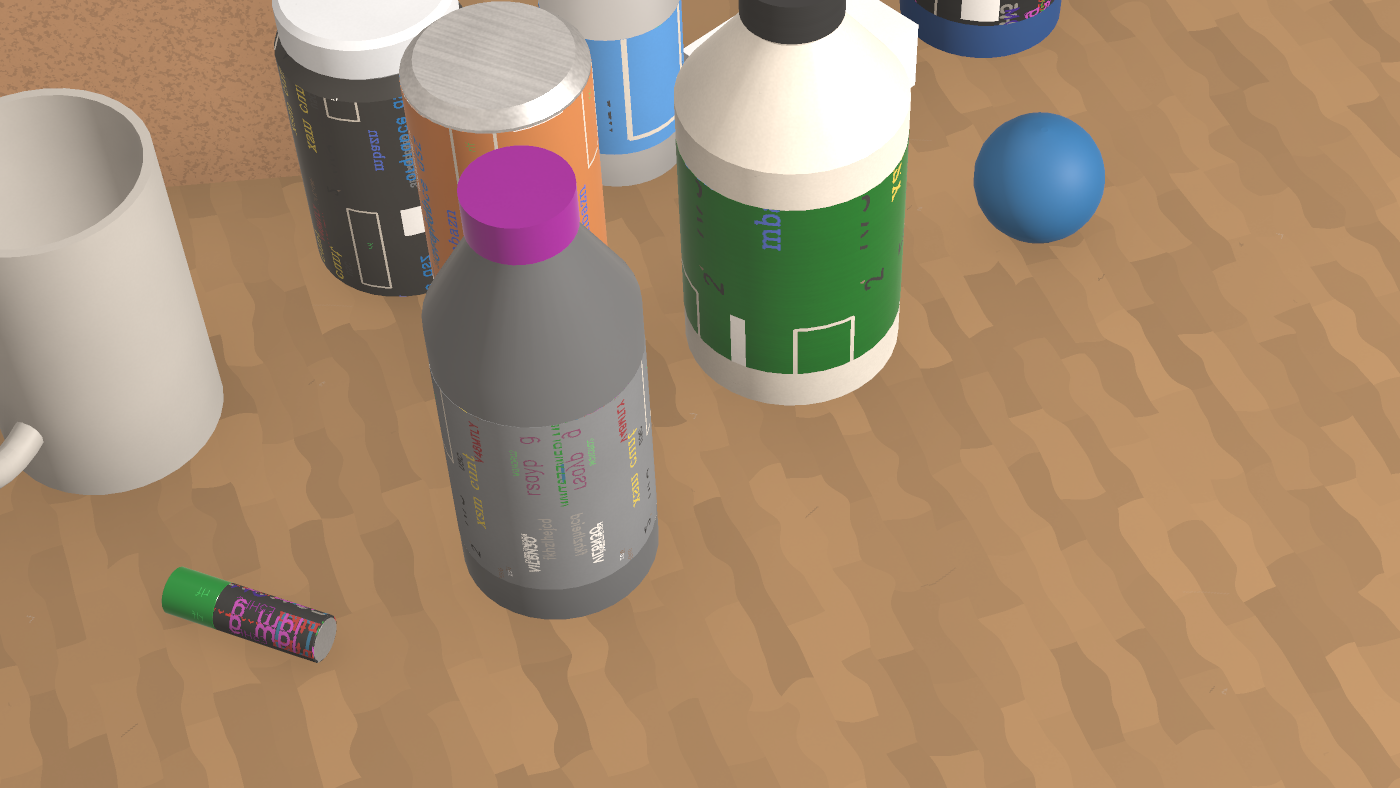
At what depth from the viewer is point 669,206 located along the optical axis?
77.2 centimetres

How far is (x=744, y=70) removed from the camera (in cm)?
63.6

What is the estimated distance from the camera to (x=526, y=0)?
846 mm

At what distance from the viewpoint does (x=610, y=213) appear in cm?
77.1

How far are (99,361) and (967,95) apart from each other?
0.322 m

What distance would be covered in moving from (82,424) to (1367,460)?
38.7cm

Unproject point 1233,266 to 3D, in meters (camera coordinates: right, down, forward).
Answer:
(0.175, -0.042, 0.746)

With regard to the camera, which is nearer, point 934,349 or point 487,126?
point 487,126

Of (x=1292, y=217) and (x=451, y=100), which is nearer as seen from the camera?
(x=451, y=100)

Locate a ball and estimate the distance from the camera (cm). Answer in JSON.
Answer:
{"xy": [1039, 177], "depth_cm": 72.4}

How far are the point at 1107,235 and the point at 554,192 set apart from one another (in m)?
0.256

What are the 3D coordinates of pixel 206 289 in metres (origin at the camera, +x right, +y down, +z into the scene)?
(-0.164, -0.035, 0.753)

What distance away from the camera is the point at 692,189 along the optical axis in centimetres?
66.5

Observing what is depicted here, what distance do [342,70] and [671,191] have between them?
0.146 metres

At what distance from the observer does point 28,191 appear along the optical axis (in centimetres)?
68.5

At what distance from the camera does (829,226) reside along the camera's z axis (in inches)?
25.77

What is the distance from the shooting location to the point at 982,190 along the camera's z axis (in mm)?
738

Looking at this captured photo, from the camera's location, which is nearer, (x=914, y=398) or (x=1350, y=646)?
(x=1350, y=646)
